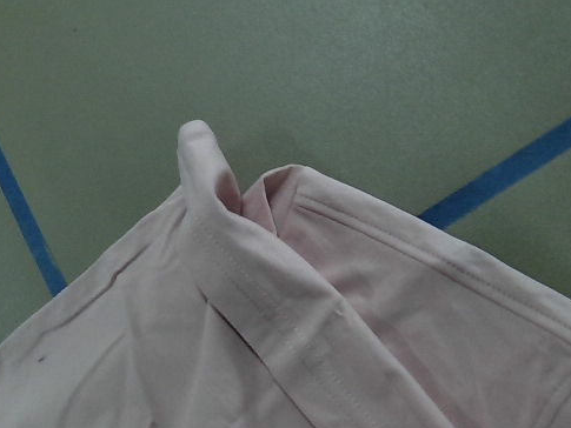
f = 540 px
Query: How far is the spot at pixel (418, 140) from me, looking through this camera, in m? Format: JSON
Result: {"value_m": 0.226}
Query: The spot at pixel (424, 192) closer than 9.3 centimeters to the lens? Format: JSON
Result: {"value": false}
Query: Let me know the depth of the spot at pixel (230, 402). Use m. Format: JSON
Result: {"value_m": 0.222}
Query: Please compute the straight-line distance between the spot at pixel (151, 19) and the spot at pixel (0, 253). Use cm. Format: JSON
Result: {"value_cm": 14.3}
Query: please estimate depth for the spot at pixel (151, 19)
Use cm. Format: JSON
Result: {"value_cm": 27.3}
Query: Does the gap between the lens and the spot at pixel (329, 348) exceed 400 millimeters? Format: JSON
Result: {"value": false}
